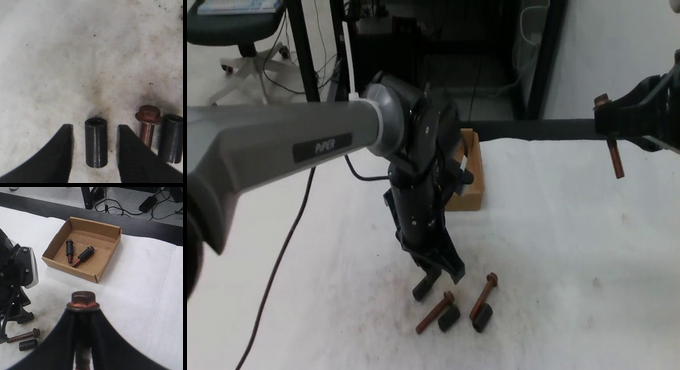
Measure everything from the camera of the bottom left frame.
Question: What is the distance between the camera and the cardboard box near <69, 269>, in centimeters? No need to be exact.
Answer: 44cm.

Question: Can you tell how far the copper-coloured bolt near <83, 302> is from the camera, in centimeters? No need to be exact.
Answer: 11cm.

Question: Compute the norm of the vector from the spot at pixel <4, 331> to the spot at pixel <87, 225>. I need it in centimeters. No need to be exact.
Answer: 34cm.

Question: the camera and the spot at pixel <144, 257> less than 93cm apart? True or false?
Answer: True.

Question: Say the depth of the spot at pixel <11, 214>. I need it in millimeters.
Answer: 633mm.

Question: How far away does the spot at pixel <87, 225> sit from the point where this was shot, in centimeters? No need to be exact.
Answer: 52cm.

